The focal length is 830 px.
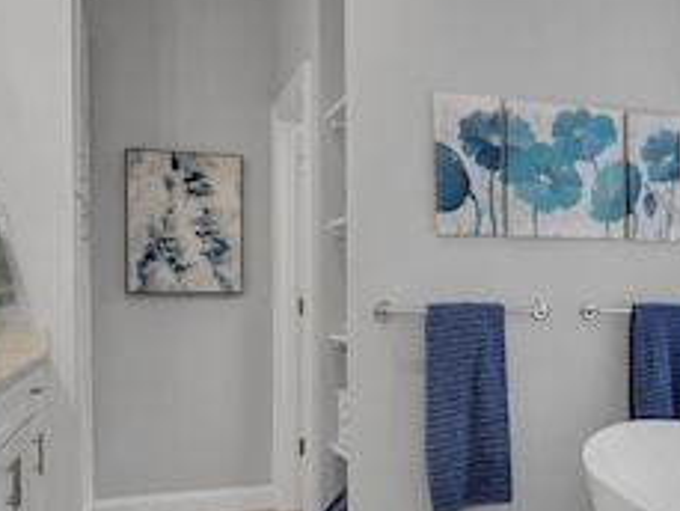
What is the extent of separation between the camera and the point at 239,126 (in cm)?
433

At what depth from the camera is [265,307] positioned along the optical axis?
14.2ft

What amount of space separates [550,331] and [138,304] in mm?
2130

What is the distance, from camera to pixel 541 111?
2926 mm

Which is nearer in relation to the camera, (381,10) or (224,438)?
(381,10)

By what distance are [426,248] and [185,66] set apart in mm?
1985

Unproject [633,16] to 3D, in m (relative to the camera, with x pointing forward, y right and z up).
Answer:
(3.06, 1.12, 0.90)

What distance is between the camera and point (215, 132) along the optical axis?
14.1 feet

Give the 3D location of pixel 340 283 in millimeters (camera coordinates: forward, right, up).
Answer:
(3326, 22, -117)

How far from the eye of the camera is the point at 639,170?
300 cm

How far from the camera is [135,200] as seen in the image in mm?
4192

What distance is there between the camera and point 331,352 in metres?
3.31

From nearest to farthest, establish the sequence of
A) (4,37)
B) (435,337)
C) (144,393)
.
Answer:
(435,337) < (4,37) < (144,393)

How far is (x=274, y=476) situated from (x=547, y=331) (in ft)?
6.15

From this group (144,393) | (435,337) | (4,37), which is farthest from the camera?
(144,393)

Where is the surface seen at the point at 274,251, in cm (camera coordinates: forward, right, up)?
(424, -29, 1)

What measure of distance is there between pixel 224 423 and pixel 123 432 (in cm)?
46

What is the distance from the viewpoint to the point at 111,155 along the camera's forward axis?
4.20 meters

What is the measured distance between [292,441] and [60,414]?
115 cm

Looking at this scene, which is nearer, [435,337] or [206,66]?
[435,337]

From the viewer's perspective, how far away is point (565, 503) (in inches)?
114

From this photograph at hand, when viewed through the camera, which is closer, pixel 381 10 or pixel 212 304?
pixel 381 10

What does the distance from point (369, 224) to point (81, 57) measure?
1.78 m
